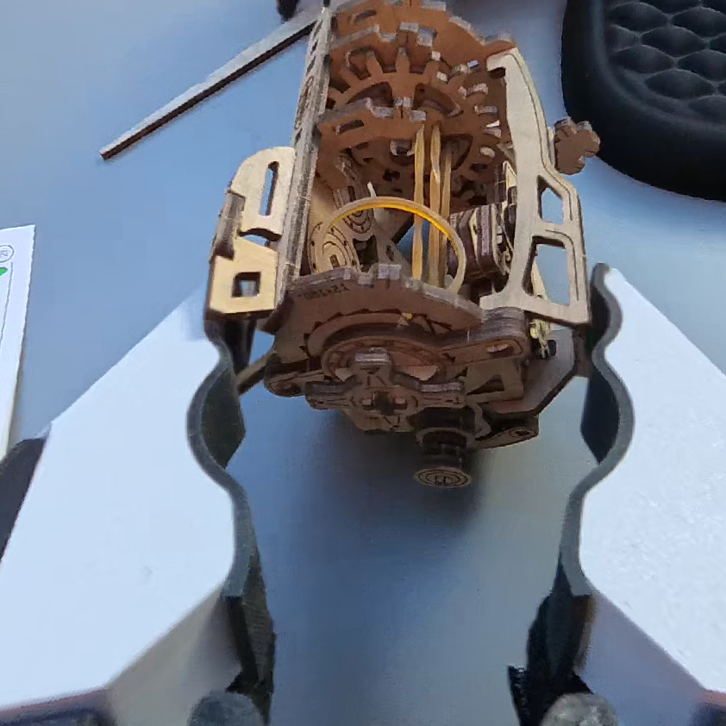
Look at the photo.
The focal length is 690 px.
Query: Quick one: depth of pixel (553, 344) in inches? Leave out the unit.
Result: 4.9
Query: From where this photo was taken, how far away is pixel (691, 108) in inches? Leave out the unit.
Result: 7.8
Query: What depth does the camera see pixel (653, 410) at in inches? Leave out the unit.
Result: 3.6
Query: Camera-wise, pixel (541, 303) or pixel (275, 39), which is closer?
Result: pixel (541, 303)
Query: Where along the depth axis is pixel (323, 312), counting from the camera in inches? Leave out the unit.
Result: 4.6
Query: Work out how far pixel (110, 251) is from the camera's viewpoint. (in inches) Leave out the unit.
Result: 8.5
